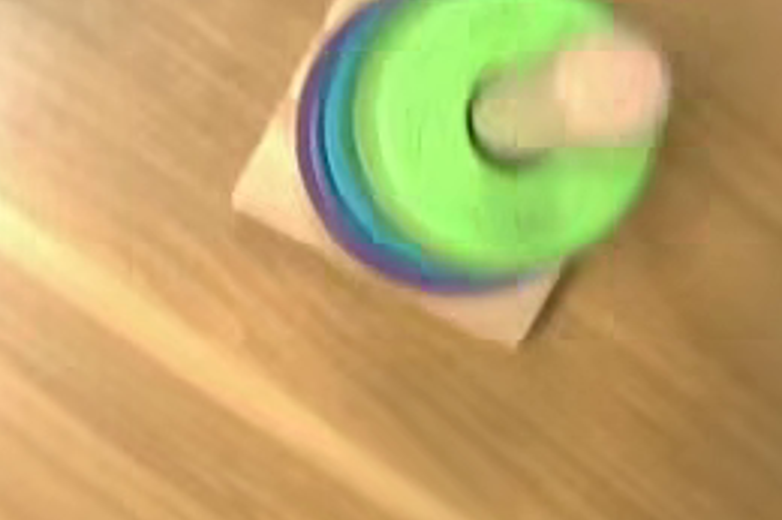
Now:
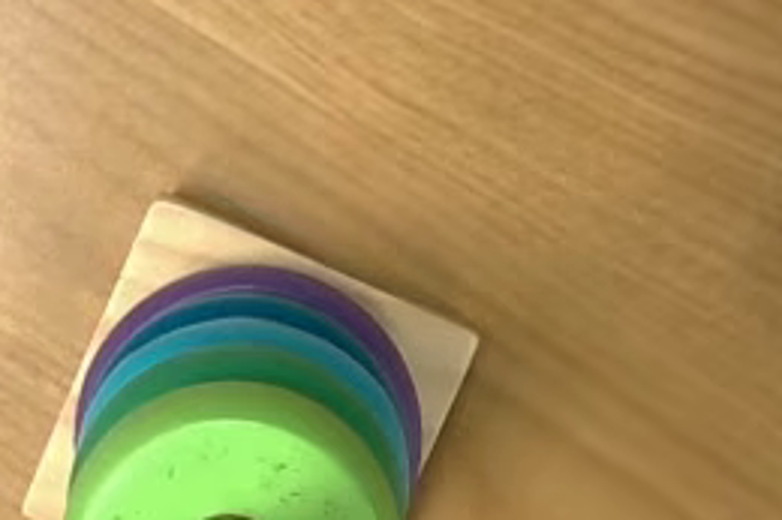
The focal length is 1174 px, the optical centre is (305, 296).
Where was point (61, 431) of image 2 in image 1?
[278, 129]
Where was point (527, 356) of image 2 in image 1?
[701, 110]
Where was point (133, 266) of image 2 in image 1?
out of view
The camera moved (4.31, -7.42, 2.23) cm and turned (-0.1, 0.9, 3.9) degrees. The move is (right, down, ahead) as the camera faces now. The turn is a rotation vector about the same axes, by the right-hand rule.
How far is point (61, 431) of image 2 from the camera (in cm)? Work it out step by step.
Same point in image 1: (278, 129)
Lens distortion: small
Without the rotation = (278, 129) rotated by (0.1, -0.9, -3.9) degrees = (248, 130)
Shift in y = 130 - 431 = -301 px
Pixels from centre = 130 - 296 = -166 px
Depth = (focal length * move down - pixels from centre * move ahead) / shift = (1174 * (-7.42) - (-166) * 2.23) / (-301) = (-8711.08 - (-370.18)) / (-301) = -8340.9 / (-301) = 27.7 cm
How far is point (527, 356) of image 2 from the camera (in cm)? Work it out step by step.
Same point in image 1: (701, 110)
Lens distortion: small
Without the rotation = (701, 110) rotated by (0.1, -0.9, -3.9) degrees = (667, 83)
Shift in y = 83 - 356 = -273 px
Pixels from centre = 83 - 296 = -213 px
Depth = (focal length * move down - pixels from centre * move ahead) / shift = (1174 * (-7.42) - (-213) * 2.23) / (-273) = (-8711.08 - (-474.99)) / (-273) = -8236.09 / (-273) = 30.2 cm
